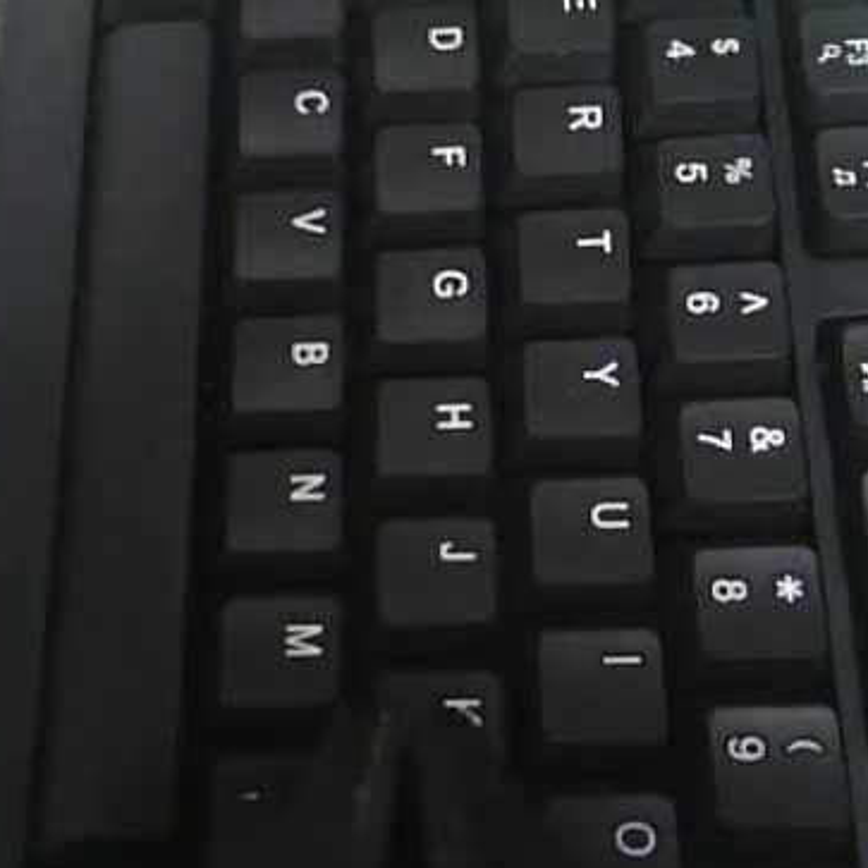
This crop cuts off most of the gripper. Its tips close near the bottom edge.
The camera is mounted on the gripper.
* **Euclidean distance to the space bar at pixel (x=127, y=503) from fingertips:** 0.06 m
